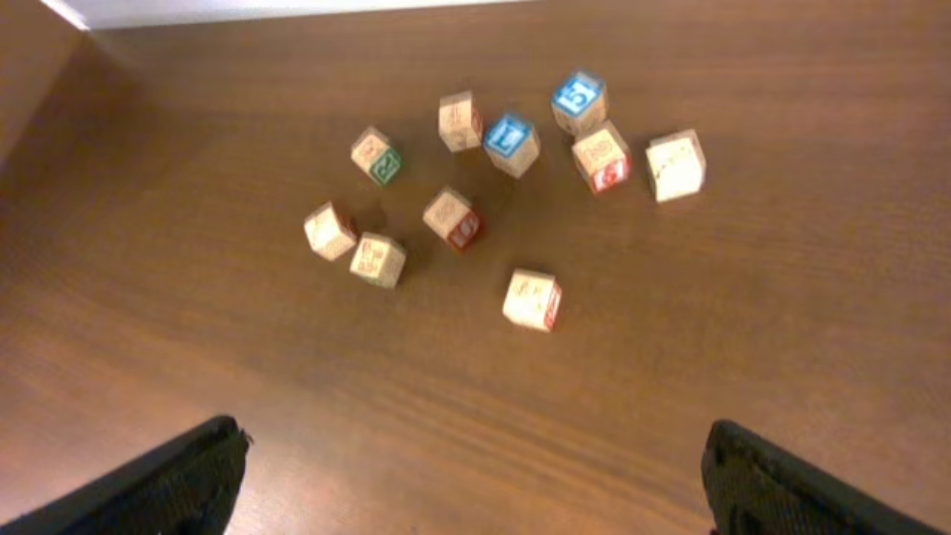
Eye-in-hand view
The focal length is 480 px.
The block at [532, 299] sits 33.5 cm from the camera.
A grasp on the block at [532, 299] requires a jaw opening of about 3.6 cm.
